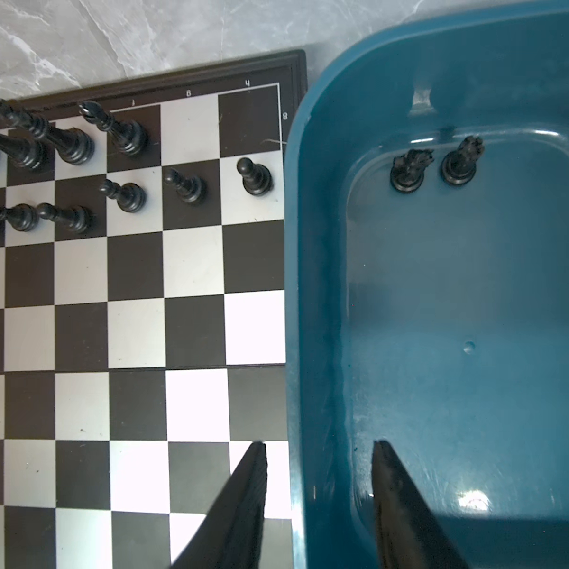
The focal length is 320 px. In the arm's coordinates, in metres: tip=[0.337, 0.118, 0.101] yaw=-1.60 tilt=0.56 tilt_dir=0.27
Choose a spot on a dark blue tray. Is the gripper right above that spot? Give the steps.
Dark blue tray: at (515, 304)
Spot straight below the gripper: (340, 387)
Offset right in the image ≈ 0.091 m
Offset up in the image ≈ 0.042 m
Image right, in the arm's axes = (cos(yaw), sin(yaw)) = (cos(-1.60), sin(-1.60)) = (-0.029, -1.000)
Image up, in the arm's axes = (-sin(yaw), cos(yaw)) = (1.000, -0.029)
Move = offset right * image right + offset up * image up = 0.091 * (-0.029, -1.000) + 0.042 * (1.000, -0.029) = (0.039, -0.092) m
Goal = tip + move = (0.337, 0.118) + (0.039, -0.092) = (0.376, 0.026) m
Distance to move = sqrt(0.039^2 + (-0.092)^2) = 0.100 m
Lined up (within 0.02 m)? 0.100 >= 0.02, so no
